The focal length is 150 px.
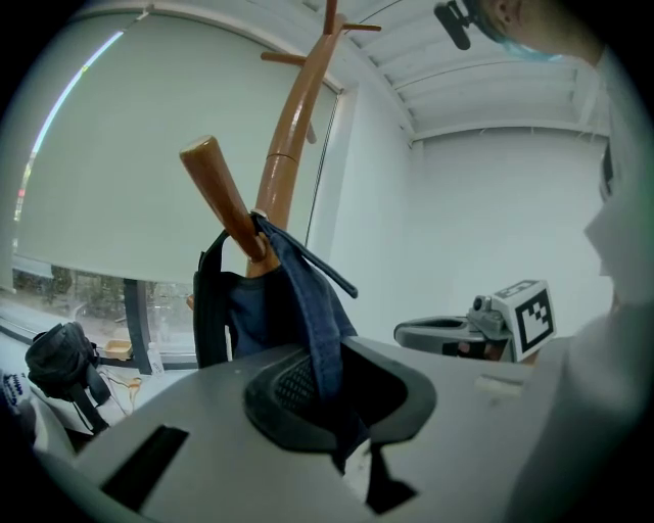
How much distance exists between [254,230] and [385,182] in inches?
50.04

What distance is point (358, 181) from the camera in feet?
2.94

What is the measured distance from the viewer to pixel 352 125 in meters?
0.82

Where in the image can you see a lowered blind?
[123,154]

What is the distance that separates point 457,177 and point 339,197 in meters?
1.30

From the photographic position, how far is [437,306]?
1181mm

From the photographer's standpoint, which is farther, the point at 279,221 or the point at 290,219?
the point at 290,219

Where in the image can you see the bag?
(254, 305)

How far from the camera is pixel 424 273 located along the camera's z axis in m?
1.31

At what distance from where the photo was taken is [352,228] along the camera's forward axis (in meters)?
0.90

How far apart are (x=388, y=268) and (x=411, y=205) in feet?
2.45

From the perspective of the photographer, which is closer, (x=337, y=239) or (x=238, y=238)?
(x=238, y=238)

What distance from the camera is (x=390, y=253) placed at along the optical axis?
1.27m

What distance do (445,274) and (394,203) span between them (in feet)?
2.53

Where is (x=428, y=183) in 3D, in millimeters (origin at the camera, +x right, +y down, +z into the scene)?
(1033, -785, 1331)

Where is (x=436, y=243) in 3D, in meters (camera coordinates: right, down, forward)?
(1.003, -0.145, 1.252)

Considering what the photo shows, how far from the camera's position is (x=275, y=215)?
0.13 meters

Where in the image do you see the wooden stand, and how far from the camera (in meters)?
[288, 144], 0.125 meters

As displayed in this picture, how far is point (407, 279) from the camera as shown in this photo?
4.654ft

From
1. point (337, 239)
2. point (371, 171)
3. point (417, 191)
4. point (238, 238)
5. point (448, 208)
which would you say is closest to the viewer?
point (238, 238)
